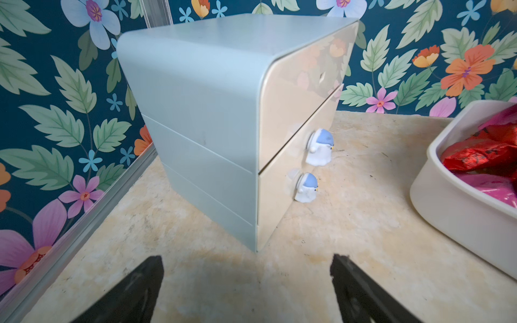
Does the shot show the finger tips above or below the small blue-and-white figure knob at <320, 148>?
Below
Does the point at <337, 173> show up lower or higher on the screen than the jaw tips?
Higher
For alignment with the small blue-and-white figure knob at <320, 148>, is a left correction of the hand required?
No
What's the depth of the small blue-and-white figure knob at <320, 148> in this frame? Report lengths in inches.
6.4 in
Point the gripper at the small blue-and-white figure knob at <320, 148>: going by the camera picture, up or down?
Up
